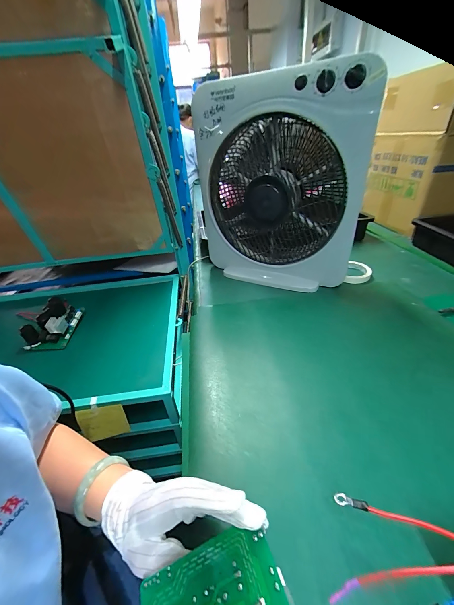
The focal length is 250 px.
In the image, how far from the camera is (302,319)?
1.792 feet

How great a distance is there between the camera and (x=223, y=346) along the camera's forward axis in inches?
19.53

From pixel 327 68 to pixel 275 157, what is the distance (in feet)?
0.489

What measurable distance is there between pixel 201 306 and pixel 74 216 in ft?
1.658

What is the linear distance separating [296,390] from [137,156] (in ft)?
2.251

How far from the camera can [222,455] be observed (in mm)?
326

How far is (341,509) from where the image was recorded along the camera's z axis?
0.898 ft

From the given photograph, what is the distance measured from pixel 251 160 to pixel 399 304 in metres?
0.443

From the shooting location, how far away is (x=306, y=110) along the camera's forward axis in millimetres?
465

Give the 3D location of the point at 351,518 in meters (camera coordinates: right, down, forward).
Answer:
(0.131, 0.227, 0.267)

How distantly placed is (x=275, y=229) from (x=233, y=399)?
0.392 m

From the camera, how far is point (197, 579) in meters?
0.195

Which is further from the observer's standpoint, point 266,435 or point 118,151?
point 118,151

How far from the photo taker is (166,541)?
22.5 cm

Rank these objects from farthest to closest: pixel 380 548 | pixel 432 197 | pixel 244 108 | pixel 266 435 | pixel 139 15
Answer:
pixel 432 197, pixel 139 15, pixel 244 108, pixel 266 435, pixel 380 548

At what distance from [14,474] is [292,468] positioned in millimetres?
279

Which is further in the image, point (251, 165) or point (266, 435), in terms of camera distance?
point (251, 165)

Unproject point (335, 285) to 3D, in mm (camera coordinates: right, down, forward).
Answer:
(266, -42, 625)

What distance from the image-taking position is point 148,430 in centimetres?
62.1

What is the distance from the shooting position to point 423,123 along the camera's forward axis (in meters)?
0.834

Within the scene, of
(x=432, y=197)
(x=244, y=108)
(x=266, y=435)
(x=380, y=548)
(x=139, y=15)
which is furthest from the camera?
(x=432, y=197)

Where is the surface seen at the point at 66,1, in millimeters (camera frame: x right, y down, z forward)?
(-285, -533, 449)

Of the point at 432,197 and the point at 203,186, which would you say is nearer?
the point at 203,186
